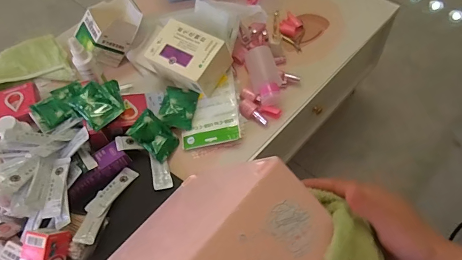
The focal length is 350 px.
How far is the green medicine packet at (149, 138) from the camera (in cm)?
68.1
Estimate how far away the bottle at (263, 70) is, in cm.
72.5
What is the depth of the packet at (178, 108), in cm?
72.7
